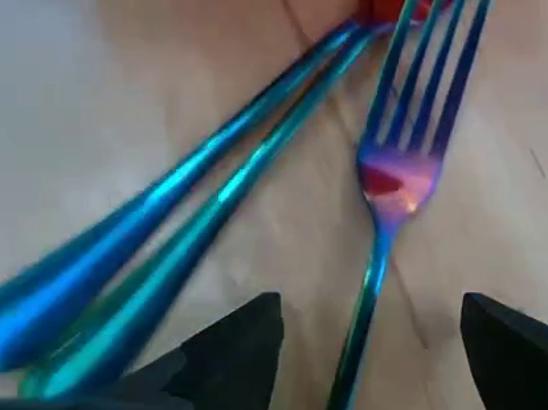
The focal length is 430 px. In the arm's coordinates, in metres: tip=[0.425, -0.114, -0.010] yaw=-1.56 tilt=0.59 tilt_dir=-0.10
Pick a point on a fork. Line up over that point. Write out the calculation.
Fork: pixel (377, 199)
Going straight down, the gripper lands at: (377, 311)
Gap right in the picture ≈ -0.001 m
Gap up in the picture ≈ 0.028 m
Picture right, in the arm's axes = (cos(yaw), sin(yaw)) = (cos(-1.56), sin(-1.56)) = (0.011, -1.000)
Picture up, in the arm's axes = (-sin(yaw), cos(yaw)) = (1.000, 0.011)
Move = gap right · picture right + gap up · picture up = -0.001 · (0.011, -1.000) + 0.028 · (1.000, 0.011) = (0.028, 0.001) m
New position = tip + move = (0.425, -0.114) + (0.028, 0.001) = (0.453, -0.113) m
Length of the move = √(0.028² + 0.001²) = 0.028 m
Lined up before moving (within 0.02 m)? 0.028 ≥ 0.02, so no
